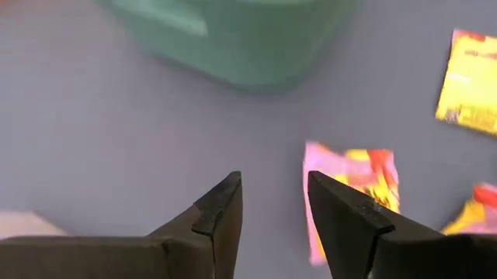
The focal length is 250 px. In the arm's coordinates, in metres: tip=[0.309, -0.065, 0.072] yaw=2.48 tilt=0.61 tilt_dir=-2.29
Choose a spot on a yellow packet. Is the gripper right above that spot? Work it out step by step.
Yellow packet: at (467, 108)
Spot straight below the gripper: (260, 194)
Offset right in the image ≈ 0.157 m
Offset up in the image ≈ 0.062 m
Image right, in the arm's axes = (cos(yaw), sin(yaw)) = (cos(2.48), sin(2.48)) = (-0.789, 0.614)
Image up, in the arm's axes = (-sin(yaw), cos(yaw)) = (-0.614, -0.789)
Move = offset right × image right + offset up × image up = 0.157 × (-0.789, 0.614) + 0.062 × (-0.614, -0.789) = (-0.162, 0.047) m
Target = tip + move = (0.309, -0.065) + (-0.162, 0.047) = (0.147, -0.018) m
Length of the move = √((-0.162)² + 0.047²) = 0.169 m
Lined up (within 0.02 m)? 0.169 ≥ 0.02, so no
